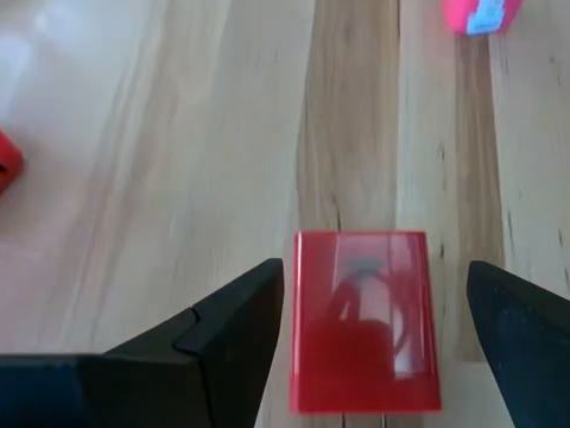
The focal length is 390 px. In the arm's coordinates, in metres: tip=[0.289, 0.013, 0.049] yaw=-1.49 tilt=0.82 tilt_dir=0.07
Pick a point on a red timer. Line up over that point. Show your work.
Red timer: at (366, 321)
Going straight down, the gripper lands at: (372, 297)
Offset right in the picture ≈ -0.002 m
Offset up in the picture ≈ -0.008 m
Picture right, in the arm's axes = (cos(yaw), sin(yaw)) = (cos(-1.49), sin(-1.49)) = (0.081, -0.997)
Picture up, in the arm's axes = (-sin(yaw), cos(yaw)) = (0.997, 0.081)
Move = offset right · picture right + offset up · picture up = -0.002 · (0.081, -0.997) + (-0.008) · (0.997, 0.081) = (-0.008, 0.001) m
Target = tip + move = (0.289, 0.013) + (-0.008, 0.001) = (0.281, 0.014) m
Length of the move = √((-0.008)² + 0.001²) = 0.008 m
Lined up before moving (within 0.02 m)? 0.008 < 0.02, so yes
